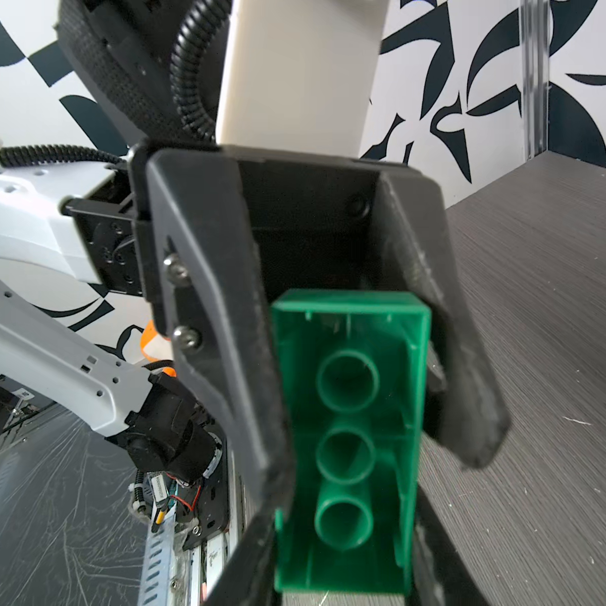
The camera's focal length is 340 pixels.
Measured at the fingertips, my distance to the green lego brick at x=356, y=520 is 16 millimeters.
